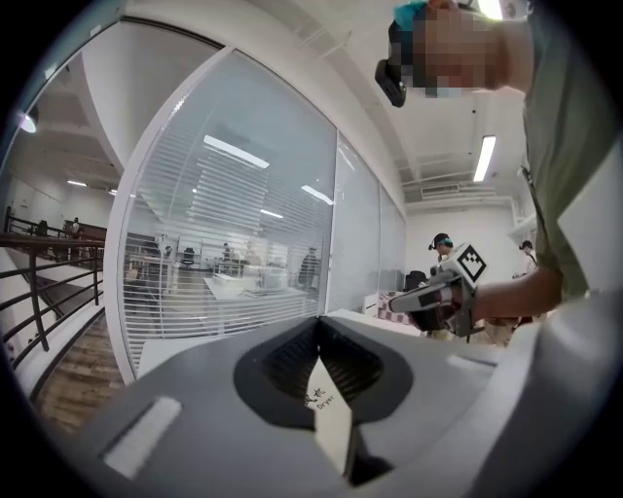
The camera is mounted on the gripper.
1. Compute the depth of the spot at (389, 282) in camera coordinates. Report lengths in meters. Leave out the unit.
2.24
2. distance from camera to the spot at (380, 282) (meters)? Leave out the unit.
1.85
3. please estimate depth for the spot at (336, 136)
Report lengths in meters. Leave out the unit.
1.14
